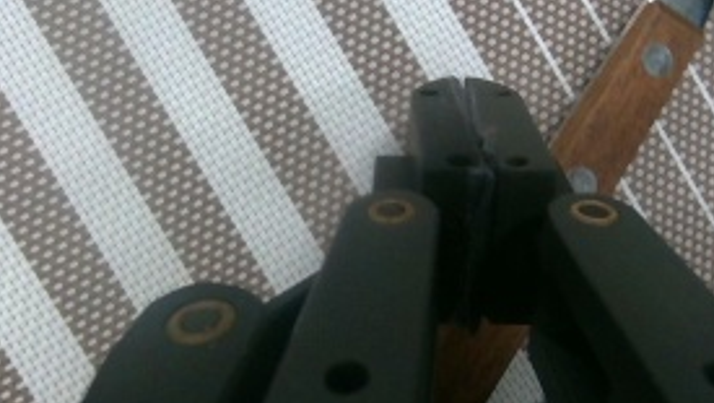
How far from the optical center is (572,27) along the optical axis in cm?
10.8

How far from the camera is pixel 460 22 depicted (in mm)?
108

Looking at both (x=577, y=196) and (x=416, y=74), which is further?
(x=416, y=74)

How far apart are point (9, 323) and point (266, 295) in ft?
0.145

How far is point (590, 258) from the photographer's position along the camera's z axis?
0.219 feet

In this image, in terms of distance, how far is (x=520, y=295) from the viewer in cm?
8.5

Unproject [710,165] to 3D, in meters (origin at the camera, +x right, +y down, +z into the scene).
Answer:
(0.072, -0.007, 0.108)

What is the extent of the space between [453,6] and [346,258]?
0.206 ft

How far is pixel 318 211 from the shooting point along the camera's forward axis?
108 mm

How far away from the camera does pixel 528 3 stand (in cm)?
10.8

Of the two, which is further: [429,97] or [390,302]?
[429,97]

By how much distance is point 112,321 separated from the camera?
4.21 inches

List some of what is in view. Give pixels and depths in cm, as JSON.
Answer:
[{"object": "fork", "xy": [632, 105], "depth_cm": 10.0}]

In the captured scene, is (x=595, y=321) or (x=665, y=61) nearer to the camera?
(x=595, y=321)

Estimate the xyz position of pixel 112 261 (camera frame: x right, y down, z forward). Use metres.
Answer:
(-0.043, 0.011, 0.107)

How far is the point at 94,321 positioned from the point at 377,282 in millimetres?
65

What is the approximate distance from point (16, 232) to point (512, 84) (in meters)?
0.095

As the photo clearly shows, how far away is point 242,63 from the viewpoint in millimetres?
108
